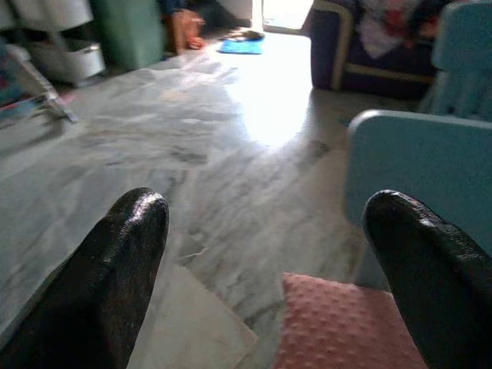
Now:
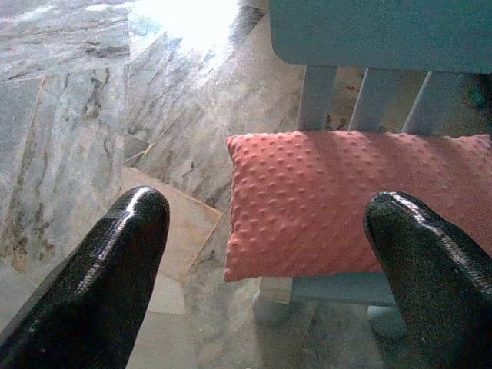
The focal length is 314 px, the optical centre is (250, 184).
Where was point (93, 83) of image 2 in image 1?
[170, 181]
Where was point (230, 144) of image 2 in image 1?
[285, 282]
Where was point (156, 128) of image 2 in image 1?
[214, 234]
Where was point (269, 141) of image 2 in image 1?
[324, 289]
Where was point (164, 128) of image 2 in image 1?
[221, 235]
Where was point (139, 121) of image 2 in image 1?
[200, 224]
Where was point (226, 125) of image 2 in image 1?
[278, 245]
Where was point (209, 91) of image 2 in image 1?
[268, 209]
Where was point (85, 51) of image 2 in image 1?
[171, 154]
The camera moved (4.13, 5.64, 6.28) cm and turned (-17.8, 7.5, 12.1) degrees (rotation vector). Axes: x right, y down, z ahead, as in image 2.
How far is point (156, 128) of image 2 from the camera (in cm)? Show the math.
Same point in image 1: (214, 234)
Lens distortion: small
Without the rotation = (214, 234) rotated by (17.8, -7.5, -12.1) degrees = (173, 147)
Shift in y = 147 - 128 = 19 px
Pixels from centre = 147 - 184 = -37 px
Depth = (focal length * move down - pixels from centre * move ahead) / shift = (314 * 5.64 - (-37) * 6.28) / 19 = (1770.96 - (-232.36)) / 19 = 2003.32 / 19 = 105.4 cm
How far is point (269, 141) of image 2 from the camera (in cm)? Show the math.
Same point in image 1: (324, 289)
Lens distortion: small
Without the rotation = (324, 289) rotated by (17.8, -7.5, -12.1) degrees = (288, 175)
Shift in y = 175 - 141 = 34 px
Pixels from centre = 175 - 184 = -9 px
Depth = (focal length * move down - pixels from centre * move ahead) / shift = (314 * 5.64 - (-9) * 6.28) / 34 = (1770.96 - (-56.52)) / 34 = 1827.48 / 34 = 53.7 cm
